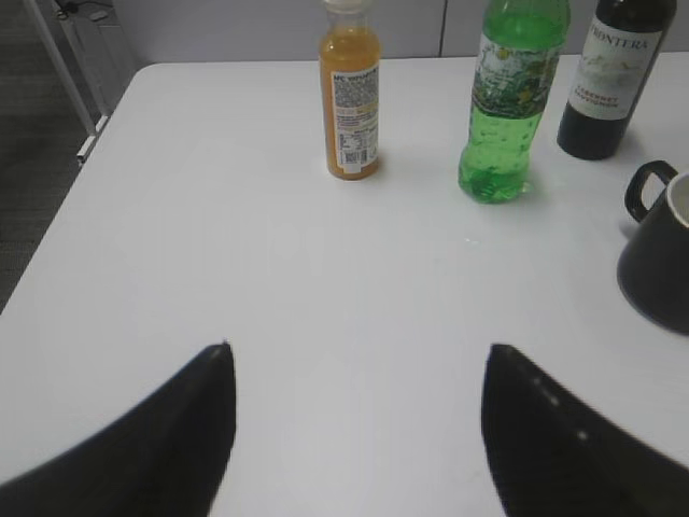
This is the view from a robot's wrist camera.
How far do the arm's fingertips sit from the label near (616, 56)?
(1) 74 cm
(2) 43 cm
(2) 43 cm
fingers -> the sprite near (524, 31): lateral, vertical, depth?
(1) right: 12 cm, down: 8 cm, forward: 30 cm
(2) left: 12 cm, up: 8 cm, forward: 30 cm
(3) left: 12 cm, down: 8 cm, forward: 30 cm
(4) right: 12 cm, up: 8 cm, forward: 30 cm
(4) right: 12 cm, up: 8 cm, forward: 30 cm
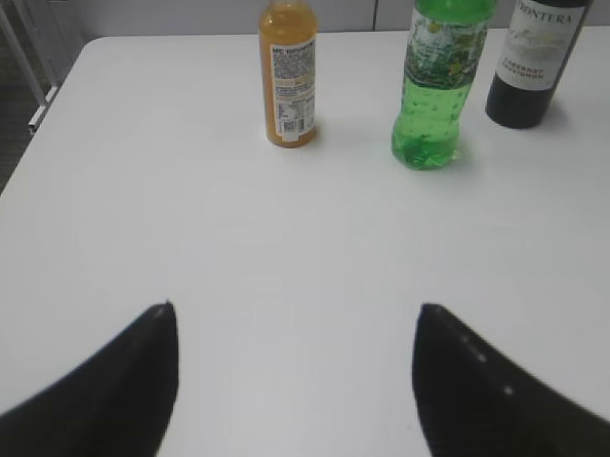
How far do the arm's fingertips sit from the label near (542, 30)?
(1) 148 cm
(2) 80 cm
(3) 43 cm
(3) 43 cm
